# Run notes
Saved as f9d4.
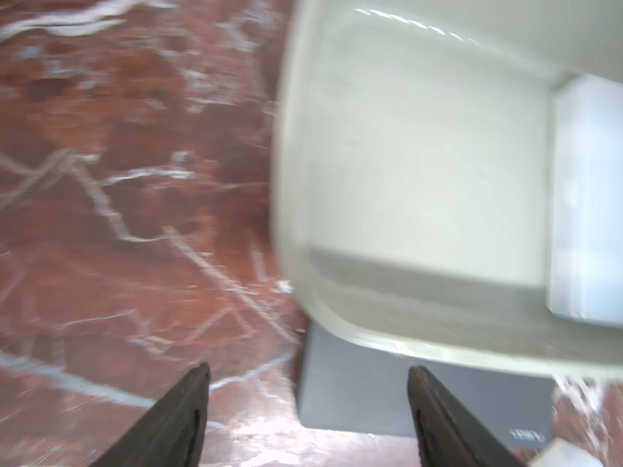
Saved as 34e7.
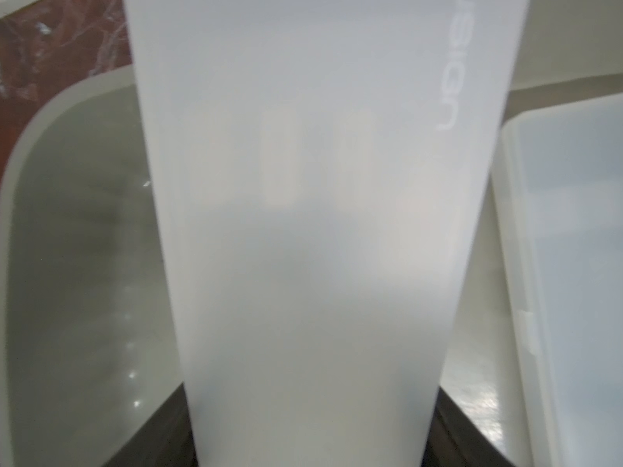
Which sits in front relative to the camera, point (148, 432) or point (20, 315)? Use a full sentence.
Comparing point (148, 432) and point (20, 315), the smaller distance from the camera belongs to point (148, 432).
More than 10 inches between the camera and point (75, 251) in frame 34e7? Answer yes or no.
no
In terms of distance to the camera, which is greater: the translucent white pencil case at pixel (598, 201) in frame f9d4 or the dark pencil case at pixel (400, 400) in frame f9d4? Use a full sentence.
In terms of distance to the camera, between the translucent white pencil case at pixel (598, 201) in frame f9d4 and the dark pencil case at pixel (400, 400) in frame f9d4 the larger belongs to the translucent white pencil case.
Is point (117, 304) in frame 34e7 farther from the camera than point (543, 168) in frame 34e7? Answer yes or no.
yes
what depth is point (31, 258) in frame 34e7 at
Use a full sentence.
From the lens, point (31, 258) in frame 34e7 is about 5.0 inches away.
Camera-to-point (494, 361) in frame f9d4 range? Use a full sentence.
Point (494, 361) in frame f9d4 appears at a camera distance of 6.0 inches.
